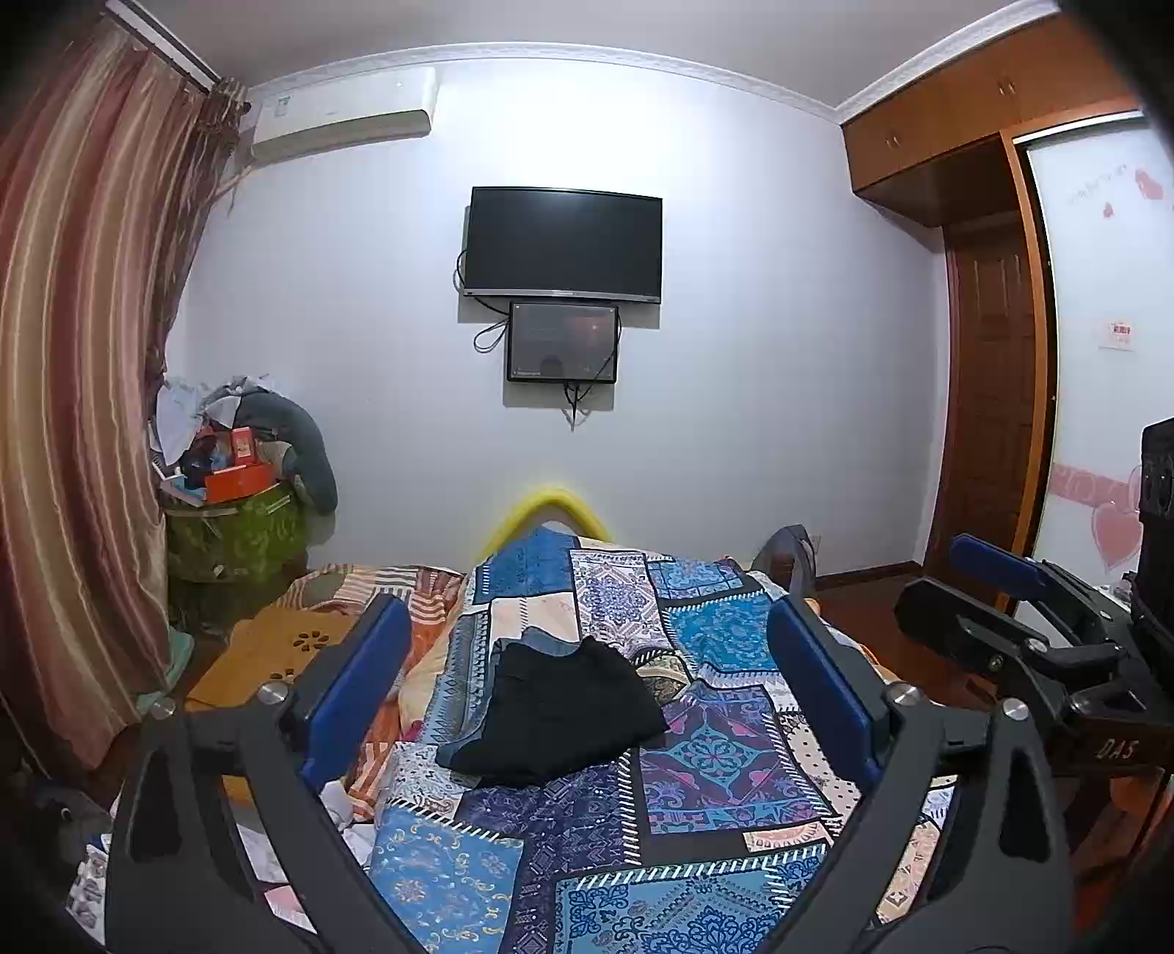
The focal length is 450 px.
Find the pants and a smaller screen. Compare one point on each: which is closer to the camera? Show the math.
Pants: pixel (562, 723), depth: about 49.1 cm
Smaller screen: pixel (562, 343), depth: about 154.9 cm
Compare the depths: 49.1 < 154.9
Closer to the camera: pants
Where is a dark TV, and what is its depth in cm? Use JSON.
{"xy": [566, 244], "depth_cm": 147.1}
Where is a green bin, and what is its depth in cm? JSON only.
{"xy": [235, 540], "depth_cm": 112.3}
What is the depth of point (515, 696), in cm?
53.0
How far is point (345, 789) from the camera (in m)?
0.434
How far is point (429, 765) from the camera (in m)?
0.424
